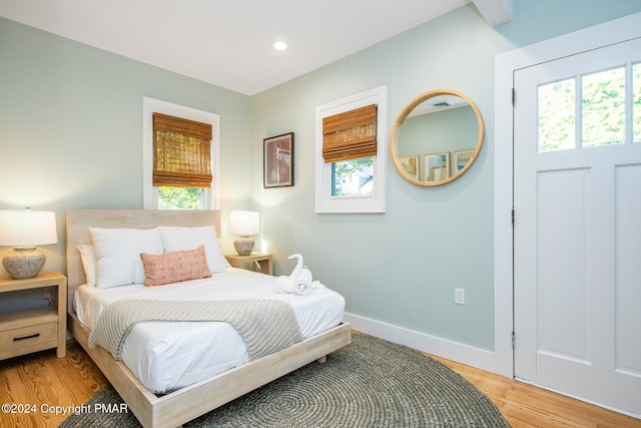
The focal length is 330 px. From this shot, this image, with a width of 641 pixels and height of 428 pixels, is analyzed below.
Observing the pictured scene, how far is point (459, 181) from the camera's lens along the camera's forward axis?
2.44 m

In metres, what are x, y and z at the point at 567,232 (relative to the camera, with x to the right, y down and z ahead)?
(1.51, 0.11, 2.01)

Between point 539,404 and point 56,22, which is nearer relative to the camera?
point 539,404

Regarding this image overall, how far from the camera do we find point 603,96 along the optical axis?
6.23ft

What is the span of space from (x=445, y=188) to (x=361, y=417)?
65.3 inches

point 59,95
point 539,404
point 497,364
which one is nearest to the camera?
point 539,404

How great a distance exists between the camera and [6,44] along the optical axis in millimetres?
2570

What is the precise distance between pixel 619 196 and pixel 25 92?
13.9 feet

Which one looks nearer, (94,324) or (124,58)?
(94,324)

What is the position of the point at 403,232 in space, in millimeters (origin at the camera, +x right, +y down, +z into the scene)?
(693, 151, 2752)

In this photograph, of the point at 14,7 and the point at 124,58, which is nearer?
the point at 14,7

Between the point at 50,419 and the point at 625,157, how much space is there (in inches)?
135

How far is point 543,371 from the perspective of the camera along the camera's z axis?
6.84ft

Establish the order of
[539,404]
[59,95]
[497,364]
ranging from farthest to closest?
[59,95] > [497,364] > [539,404]

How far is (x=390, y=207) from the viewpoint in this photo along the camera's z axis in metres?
2.84

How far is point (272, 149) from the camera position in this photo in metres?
3.93

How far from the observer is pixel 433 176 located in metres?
2.58

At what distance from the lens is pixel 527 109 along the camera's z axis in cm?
214

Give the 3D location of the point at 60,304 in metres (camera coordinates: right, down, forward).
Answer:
(-1.97, 0.68, 2.48)

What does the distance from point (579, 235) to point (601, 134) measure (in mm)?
594

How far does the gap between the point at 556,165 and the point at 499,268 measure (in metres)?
0.74

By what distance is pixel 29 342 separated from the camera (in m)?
2.36

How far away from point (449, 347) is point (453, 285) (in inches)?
18.6
